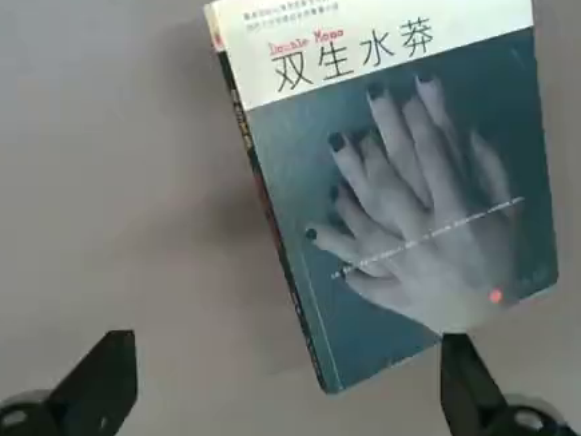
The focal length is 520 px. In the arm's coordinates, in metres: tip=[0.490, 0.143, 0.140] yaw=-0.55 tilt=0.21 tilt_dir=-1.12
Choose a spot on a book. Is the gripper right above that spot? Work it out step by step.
Book: pixel (379, 78)
Going straight down, the gripper lands at: (268, 225)
Error right in the picture ≈ 0.059 m
Error up in the picture ≈ 0.070 m
Picture right, in the arm's axes = (cos(yaw), sin(yaw)) = (cos(-0.55), sin(-0.55)) = (0.853, -0.523)
Picture up, in the arm's axes = (-sin(yaw), cos(yaw)) = (0.523, 0.853)
Move = error right × picture right + error up × picture up = 0.059 × (0.853, -0.523) + 0.070 × (0.523, 0.853) = (0.087, 0.029) m
Target = tip + move = (0.490, 0.143) + (0.087, 0.029) = (0.577, 0.172) m
Length of the move = √(0.087² + 0.029²) = 0.092 m
Lined up (within 0.02 m)? 0.092 ≥ 0.02, so no
